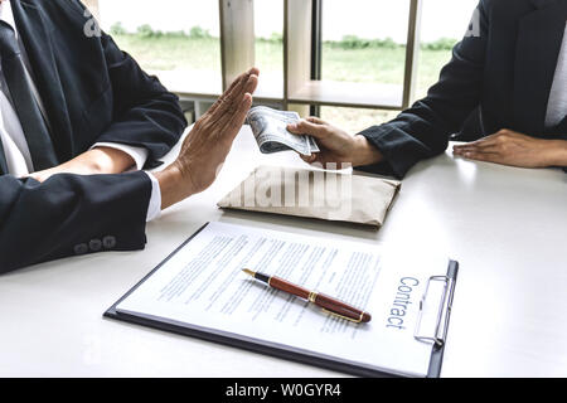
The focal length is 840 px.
Tell me the width of the pen with gold trim seen at (314, 297) in the real world. Measure in centimeters. Return JSON.

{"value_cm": 1.1}

Checking: how far is the brown paper envelope seen at (314, 195) from the clipboard clip seen at (440, 314), in centimeters? Return JSON.

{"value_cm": 29.0}

So which is further, the brown paper envelope or the printed contract document? Return JSON.

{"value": "brown paper envelope"}

Guess the length of the pen with gold trim seen at (314, 297). Measure in centimeters. Return JSON.

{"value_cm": 13.4}

